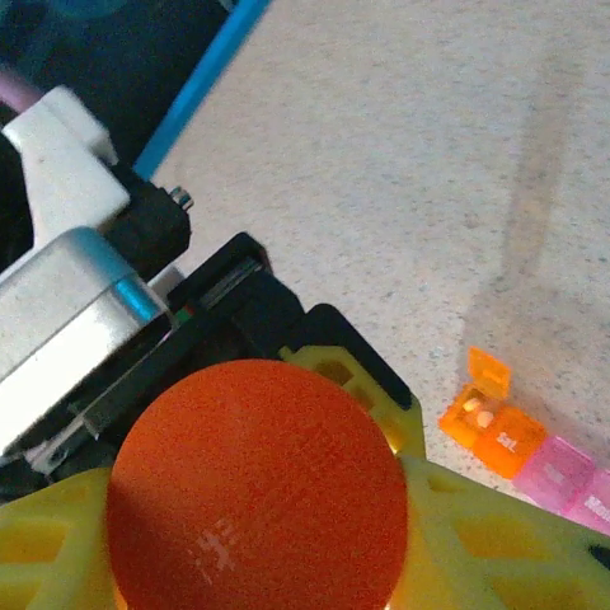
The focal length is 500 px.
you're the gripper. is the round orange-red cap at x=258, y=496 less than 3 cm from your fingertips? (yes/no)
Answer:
Yes
